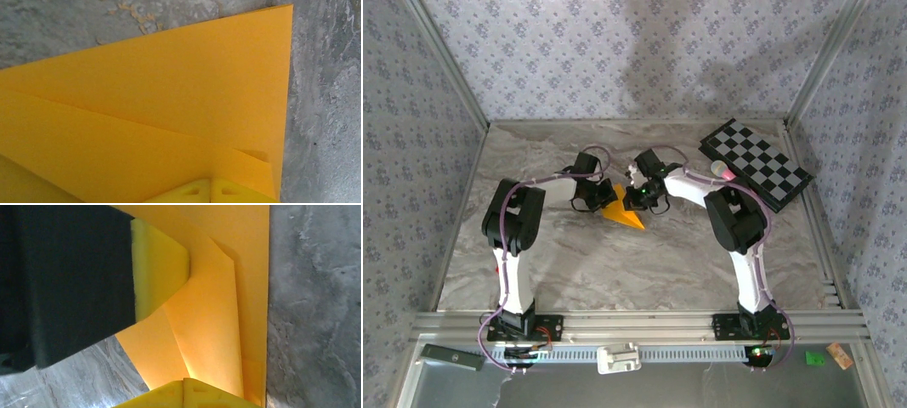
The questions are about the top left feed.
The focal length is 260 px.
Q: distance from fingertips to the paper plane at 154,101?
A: 4.4 centimeters away.
